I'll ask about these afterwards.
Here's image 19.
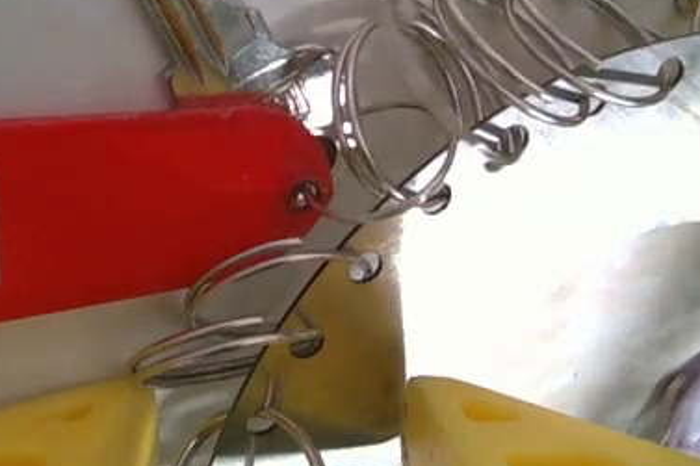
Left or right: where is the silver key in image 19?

Left.

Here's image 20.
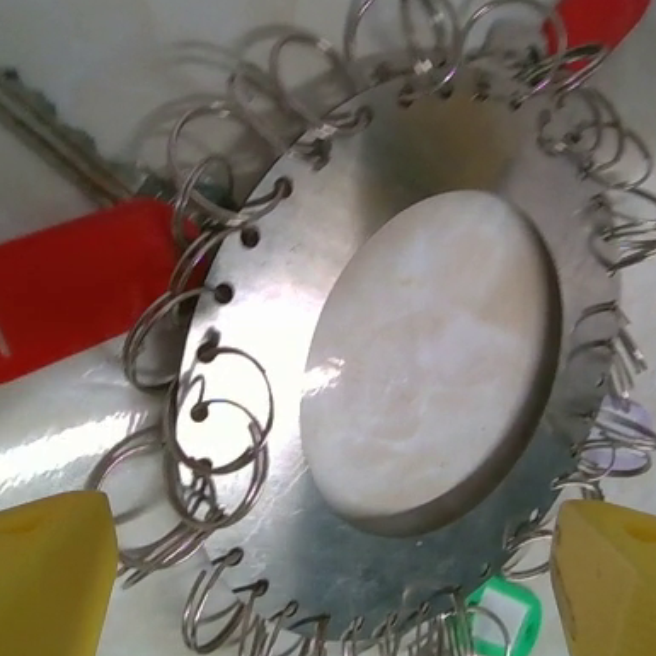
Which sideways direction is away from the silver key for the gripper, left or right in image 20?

Right.

